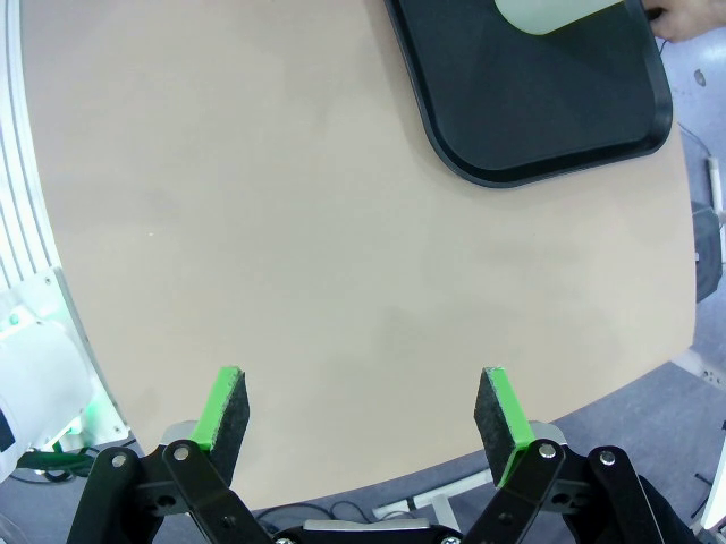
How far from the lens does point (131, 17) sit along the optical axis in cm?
24.9

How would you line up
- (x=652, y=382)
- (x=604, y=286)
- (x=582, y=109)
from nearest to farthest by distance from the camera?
(x=582, y=109) → (x=604, y=286) → (x=652, y=382)

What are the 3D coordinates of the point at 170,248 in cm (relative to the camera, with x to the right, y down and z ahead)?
(-15.1, -2.6, 29.6)

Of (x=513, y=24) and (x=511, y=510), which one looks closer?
(x=511, y=510)

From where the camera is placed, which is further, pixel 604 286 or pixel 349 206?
pixel 604 286

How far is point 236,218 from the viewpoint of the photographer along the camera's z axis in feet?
0.97

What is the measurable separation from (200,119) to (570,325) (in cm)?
36.3

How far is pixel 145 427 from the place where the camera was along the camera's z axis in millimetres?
325

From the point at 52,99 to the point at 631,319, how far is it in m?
0.58

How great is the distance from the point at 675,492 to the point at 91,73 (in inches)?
104.68

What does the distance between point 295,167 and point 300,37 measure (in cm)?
10.3

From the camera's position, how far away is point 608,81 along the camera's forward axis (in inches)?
11.68

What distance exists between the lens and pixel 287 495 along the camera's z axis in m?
0.36

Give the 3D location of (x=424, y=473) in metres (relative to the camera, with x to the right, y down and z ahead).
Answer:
(0.208, 0.665, 1.312)

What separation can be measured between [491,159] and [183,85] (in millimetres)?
247

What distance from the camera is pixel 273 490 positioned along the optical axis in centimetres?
35.4

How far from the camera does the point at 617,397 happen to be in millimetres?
1320

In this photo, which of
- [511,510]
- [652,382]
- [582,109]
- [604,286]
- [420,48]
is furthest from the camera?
[652,382]

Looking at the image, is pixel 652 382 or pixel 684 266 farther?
pixel 652 382

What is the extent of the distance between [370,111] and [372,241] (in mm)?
100

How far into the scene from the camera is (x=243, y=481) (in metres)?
0.35

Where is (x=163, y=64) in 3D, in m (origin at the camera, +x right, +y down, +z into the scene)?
(-0.157, -0.170, 0.264)

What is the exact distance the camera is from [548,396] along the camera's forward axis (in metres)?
0.36
